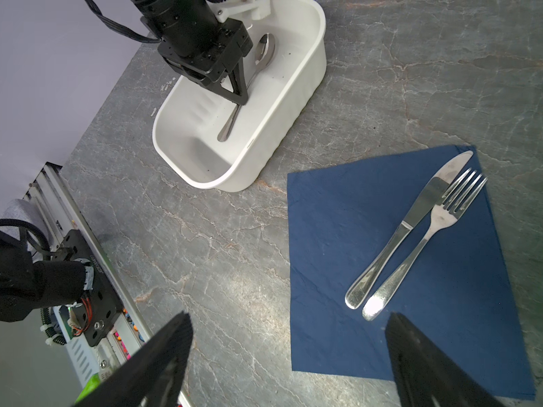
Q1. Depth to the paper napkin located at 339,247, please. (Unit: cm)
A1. 24.7

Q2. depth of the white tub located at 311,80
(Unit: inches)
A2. 10.7

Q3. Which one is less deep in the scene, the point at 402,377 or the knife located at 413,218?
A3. point at 402,377

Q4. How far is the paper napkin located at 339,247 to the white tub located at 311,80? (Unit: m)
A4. 0.187

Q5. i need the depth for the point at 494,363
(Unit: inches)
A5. 7.0

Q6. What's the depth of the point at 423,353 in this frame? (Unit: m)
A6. 0.067

